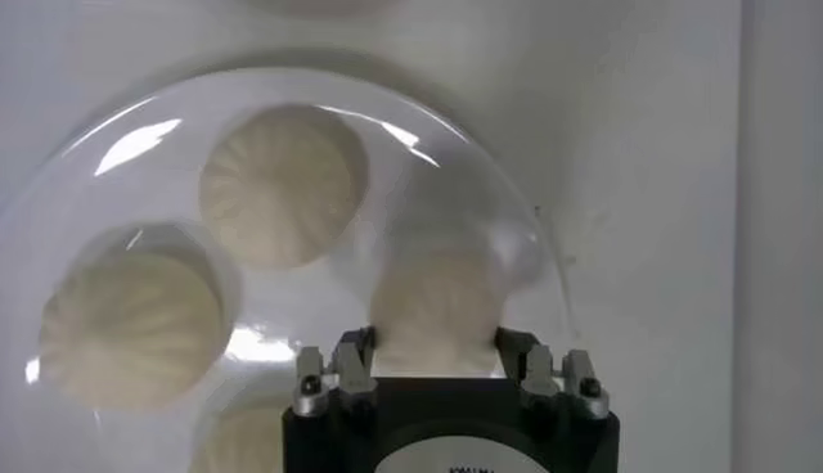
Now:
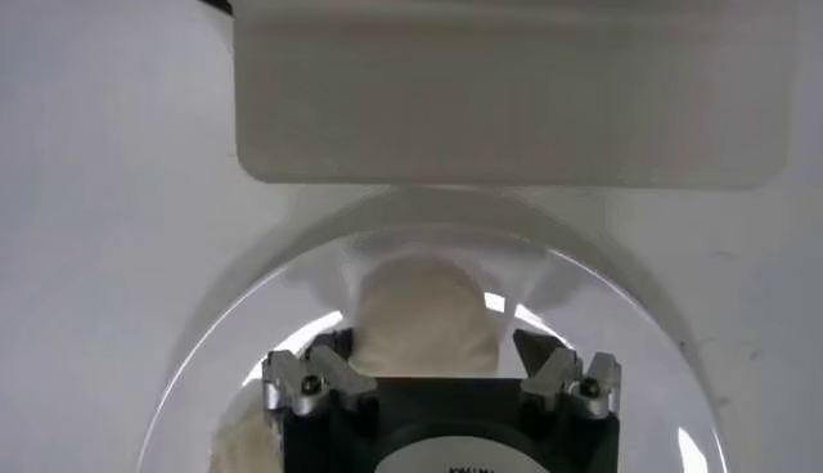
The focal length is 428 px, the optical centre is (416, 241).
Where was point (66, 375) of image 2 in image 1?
out of view
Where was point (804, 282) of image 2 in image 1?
[642, 154]
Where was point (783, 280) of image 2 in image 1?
[625, 153]
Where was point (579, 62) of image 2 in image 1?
out of view
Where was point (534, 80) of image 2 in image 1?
out of view
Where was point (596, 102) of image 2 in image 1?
out of view
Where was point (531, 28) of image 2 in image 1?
out of view
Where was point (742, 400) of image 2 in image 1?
[589, 260]
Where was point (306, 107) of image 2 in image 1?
out of view
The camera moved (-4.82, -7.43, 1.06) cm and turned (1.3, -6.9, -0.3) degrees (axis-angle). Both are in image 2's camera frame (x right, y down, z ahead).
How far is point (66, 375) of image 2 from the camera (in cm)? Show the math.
Same point in image 1: out of view, so can't triangulate
Depth ≈ 24.3 cm
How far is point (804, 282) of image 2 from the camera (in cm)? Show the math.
Same point in image 1: (642, 154)
Lens distortion: small
Without the rotation = (642, 154) rotated by (-1.3, 6.9, 0.3) degrees = (712, 159)
Parallax in y = 159 - 282 = -123 px
Pixels from centre = 159 - 241 = -82 px
Depth = (focal length × move down - pixels from centre × move ahead) / parallax = (428 × (-7.43) - (-82) × 1.06) / (-123) = (-3180.04 - (-86.92)) / (-123) = -3093.12 / (-123) = 25.1 cm
